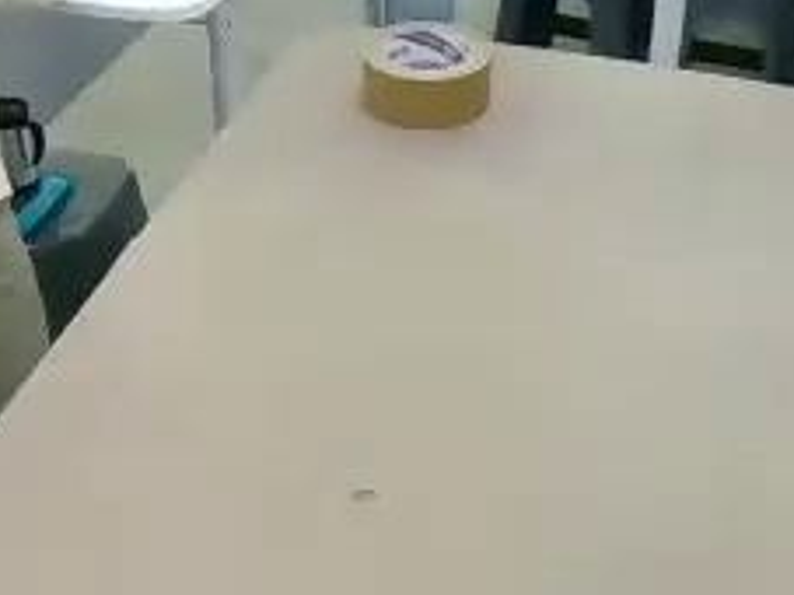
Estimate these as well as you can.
Prompt: Could you tell me the width of the tape roll at 424,68? Tell me briefly.
Response: About 105 millimetres, judging by the image.

